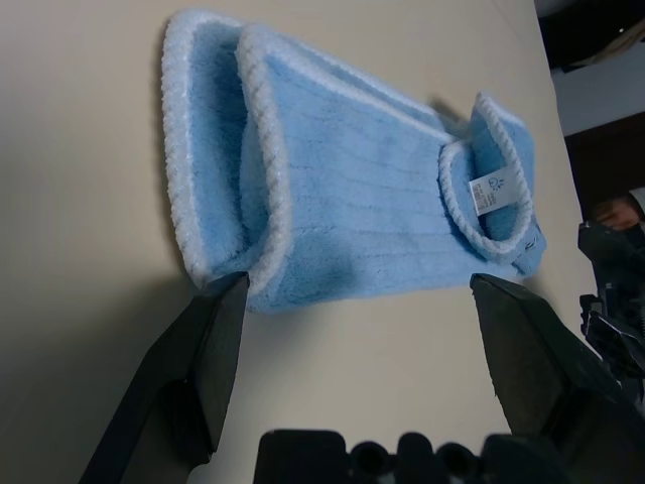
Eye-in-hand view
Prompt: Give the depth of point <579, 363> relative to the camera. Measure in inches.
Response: 3.0

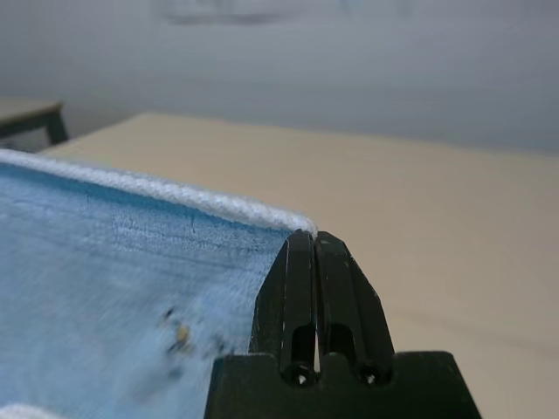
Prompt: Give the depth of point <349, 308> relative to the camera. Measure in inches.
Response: 3.3

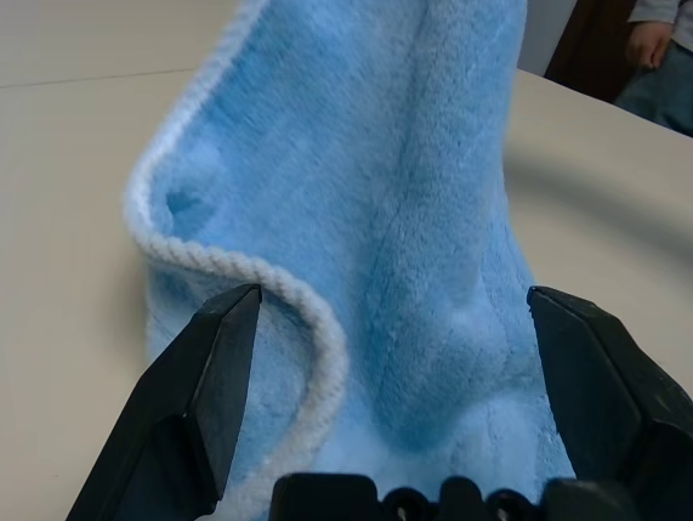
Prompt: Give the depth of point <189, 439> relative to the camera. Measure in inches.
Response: 3.0

